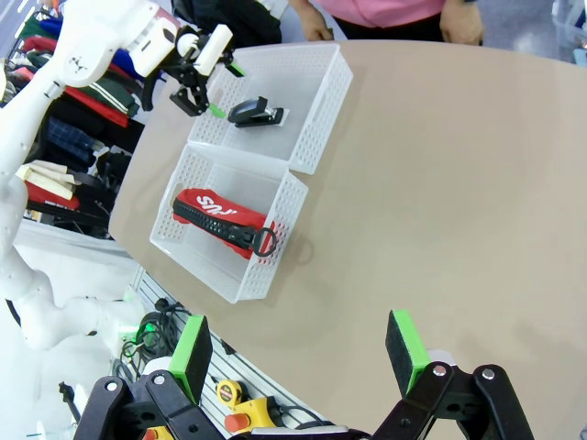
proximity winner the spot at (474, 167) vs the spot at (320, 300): the spot at (474, 167)
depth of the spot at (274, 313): 20 in
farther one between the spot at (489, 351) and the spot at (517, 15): the spot at (517, 15)
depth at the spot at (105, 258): 78 in
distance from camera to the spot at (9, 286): 23 in
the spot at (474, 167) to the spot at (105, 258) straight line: 87 in
